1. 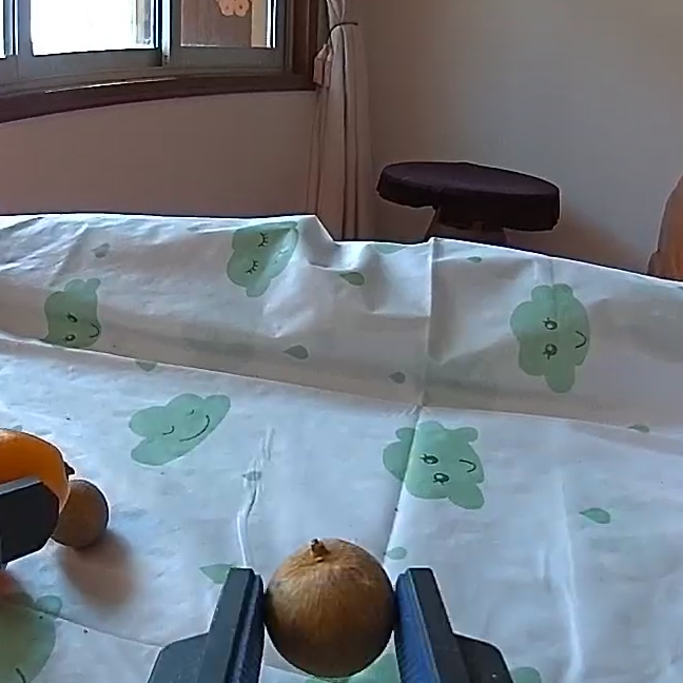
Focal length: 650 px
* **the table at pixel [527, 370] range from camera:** 32.7 cm.
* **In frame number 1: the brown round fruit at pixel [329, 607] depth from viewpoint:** 11.0 cm.
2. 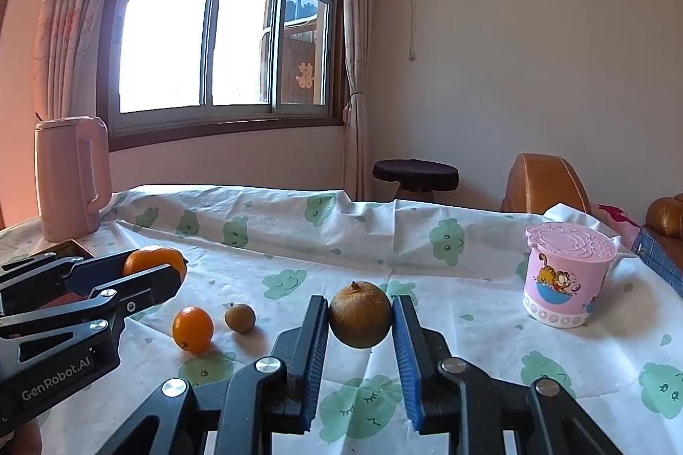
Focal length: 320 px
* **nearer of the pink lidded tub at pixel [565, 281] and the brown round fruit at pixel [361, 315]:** The brown round fruit.
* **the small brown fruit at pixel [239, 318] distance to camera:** 24.6 cm.
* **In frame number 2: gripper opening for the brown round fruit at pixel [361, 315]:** 2.5 cm.
